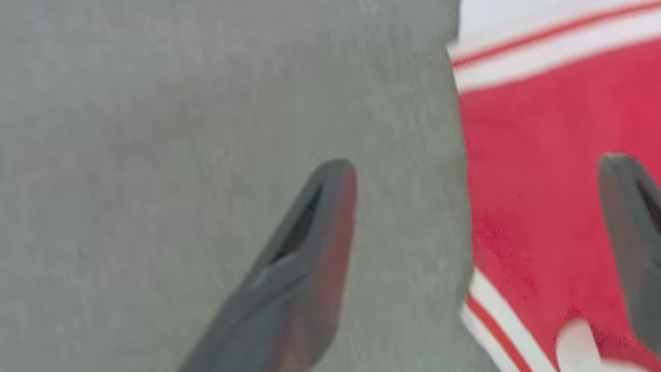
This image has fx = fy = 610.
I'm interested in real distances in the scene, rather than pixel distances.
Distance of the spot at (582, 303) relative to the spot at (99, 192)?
7.2 inches.
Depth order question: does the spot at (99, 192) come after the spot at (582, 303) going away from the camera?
Yes.
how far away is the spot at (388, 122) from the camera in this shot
9.0 inches.
